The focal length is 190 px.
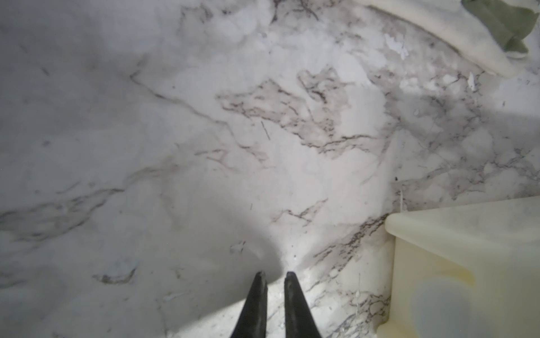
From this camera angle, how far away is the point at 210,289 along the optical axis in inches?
3.52

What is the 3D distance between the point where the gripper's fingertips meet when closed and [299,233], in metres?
0.026

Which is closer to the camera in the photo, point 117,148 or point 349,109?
point 117,148

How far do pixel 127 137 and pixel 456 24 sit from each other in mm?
196

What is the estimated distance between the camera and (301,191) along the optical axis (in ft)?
0.337

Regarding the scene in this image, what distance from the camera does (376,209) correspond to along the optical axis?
0.123 metres

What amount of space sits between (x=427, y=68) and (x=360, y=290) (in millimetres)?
147

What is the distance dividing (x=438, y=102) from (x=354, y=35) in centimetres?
8.3

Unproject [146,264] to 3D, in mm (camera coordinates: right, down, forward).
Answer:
(-53, 36, 79)

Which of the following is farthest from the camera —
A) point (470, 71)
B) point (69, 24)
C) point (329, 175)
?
point (470, 71)

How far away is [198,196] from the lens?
8.4 centimetres

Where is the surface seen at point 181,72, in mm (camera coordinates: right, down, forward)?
(-38, -39, 78)

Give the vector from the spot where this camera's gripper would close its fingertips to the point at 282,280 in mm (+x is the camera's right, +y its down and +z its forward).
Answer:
(5, 4, 7)

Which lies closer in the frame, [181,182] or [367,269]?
[181,182]

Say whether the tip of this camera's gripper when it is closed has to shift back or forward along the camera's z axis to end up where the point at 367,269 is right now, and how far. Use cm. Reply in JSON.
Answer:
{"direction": "forward", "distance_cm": 2.9}

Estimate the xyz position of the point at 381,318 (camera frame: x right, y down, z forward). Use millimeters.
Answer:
(77, 97, 134)

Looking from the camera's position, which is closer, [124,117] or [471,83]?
[124,117]

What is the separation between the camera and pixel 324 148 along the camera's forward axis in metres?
0.106

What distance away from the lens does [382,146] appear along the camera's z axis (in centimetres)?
12.1

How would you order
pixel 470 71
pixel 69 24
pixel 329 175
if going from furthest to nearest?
pixel 470 71 > pixel 329 175 > pixel 69 24

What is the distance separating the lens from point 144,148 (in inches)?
2.98

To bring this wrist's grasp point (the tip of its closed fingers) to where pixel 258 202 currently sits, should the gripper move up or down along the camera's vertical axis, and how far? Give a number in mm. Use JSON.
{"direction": "up", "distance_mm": 37}

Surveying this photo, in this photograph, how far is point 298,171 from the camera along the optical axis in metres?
0.101

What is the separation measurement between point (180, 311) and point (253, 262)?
37 mm

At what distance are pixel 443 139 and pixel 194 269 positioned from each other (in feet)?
0.607

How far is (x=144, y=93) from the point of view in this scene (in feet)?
0.244

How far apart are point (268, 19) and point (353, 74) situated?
0.054 metres
